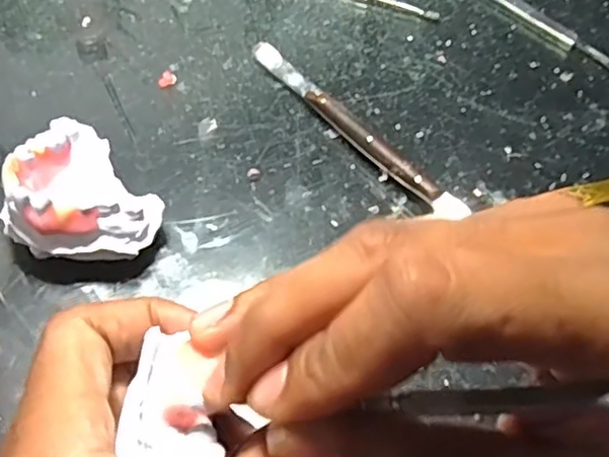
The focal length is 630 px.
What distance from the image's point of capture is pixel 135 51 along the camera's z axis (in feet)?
1.14

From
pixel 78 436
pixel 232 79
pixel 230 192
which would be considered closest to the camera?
pixel 78 436

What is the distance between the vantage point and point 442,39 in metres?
0.36

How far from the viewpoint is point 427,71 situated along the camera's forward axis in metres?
0.35

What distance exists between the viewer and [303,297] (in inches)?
5.51

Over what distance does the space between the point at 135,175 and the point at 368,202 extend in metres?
0.11

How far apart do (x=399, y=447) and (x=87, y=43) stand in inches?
11.76

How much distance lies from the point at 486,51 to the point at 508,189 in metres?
0.10

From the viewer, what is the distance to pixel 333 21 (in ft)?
1.22

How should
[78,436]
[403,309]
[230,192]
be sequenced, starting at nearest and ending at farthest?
[403,309]
[78,436]
[230,192]

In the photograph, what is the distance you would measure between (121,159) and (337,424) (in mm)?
207

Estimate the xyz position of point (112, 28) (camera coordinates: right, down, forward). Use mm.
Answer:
(-110, -115, 359)

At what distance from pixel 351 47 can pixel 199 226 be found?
14.6 centimetres

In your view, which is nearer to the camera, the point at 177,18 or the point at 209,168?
the point at 209,168

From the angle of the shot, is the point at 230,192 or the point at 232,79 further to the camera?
the point at 232,79

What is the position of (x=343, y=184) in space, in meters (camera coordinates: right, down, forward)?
(0.018, -0.021, 0.301)

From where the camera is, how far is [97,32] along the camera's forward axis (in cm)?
35.7

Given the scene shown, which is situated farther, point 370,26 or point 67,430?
point 370,26

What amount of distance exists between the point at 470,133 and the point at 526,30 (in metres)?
0.10

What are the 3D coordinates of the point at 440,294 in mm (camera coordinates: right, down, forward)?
(24, 12, 115)

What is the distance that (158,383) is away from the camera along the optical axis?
16.3 centimetres

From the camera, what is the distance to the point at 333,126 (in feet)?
1.03

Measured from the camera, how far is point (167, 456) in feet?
0.50
